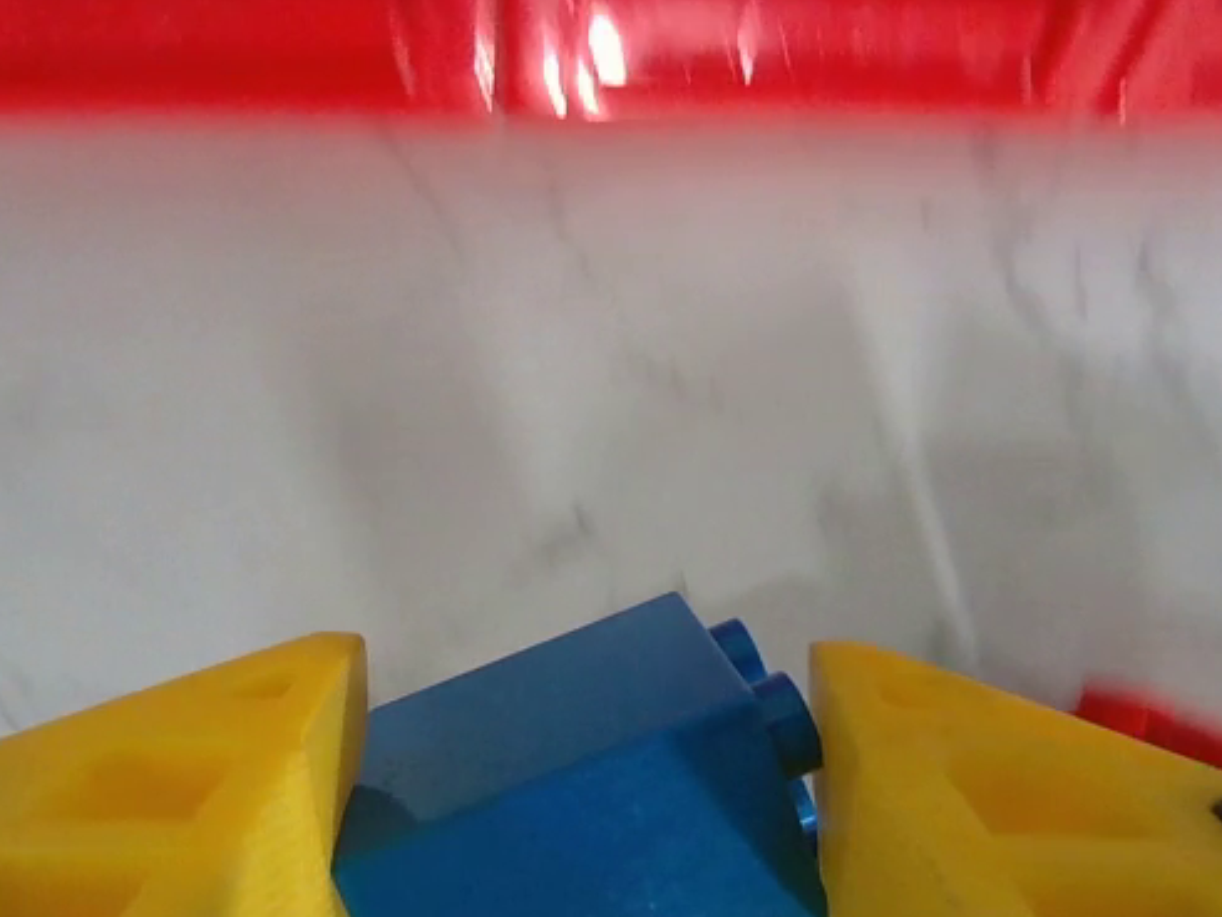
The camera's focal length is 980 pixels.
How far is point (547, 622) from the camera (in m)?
0.197
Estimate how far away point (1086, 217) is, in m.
0.227
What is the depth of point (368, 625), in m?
0.191
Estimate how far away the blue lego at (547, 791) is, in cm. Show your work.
Real size ~ 4.0 cm
Edges: (356, 791), (808, 791)
Size in the image = 808 - 356 = 452 px
Distance = focal length * real size / size in the image = 980 * 4.0 / 452 = 8.7 cm
